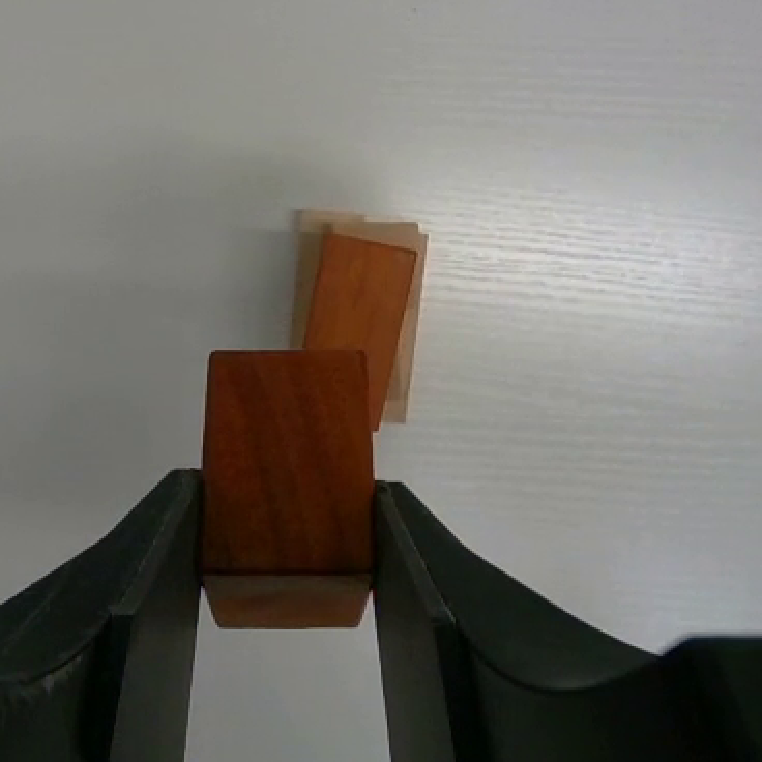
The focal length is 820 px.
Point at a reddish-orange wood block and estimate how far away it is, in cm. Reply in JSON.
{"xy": [361, 286], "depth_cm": 25.9}
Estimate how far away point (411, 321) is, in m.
0.319
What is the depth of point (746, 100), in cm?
30.8
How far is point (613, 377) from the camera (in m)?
0.327
